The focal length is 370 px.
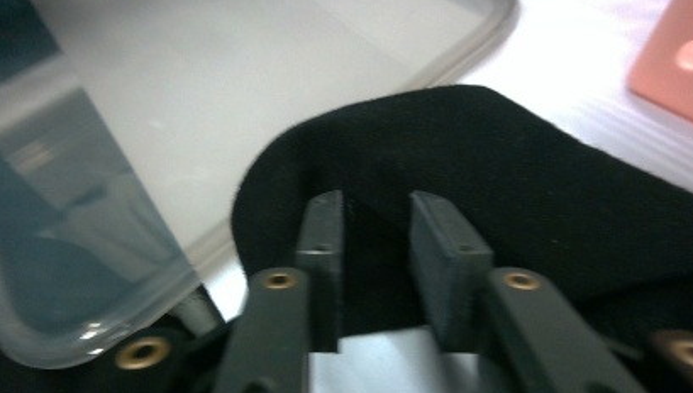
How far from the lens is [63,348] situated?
0.360 feet

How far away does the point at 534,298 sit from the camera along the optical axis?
62 mm

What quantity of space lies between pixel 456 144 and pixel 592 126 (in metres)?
0.056

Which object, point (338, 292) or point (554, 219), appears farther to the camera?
point (554, 219)

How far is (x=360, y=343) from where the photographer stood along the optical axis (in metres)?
0.096

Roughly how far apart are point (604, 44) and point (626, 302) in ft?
0.376

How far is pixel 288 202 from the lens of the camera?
0.331ft

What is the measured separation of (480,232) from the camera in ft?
0.311

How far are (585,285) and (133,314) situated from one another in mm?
126

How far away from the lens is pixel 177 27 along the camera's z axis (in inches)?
7.51

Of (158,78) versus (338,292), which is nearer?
(338,292)

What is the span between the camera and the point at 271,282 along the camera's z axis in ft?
0.225

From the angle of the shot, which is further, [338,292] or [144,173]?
[144,173]

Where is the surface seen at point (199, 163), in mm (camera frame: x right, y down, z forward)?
(-57, -13, 141)

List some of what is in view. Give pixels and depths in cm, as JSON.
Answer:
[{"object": "black cloth", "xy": [510, 165], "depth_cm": 10.4}, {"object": "pink basket", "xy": [673, 53], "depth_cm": 11.3}, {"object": "shiny metal tray", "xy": [241, 78], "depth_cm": 16.4}]

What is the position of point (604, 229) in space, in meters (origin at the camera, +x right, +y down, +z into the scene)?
(0.064, 0.008, 0.091)

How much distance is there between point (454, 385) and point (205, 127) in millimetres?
129

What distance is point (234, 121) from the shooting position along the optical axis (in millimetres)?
151
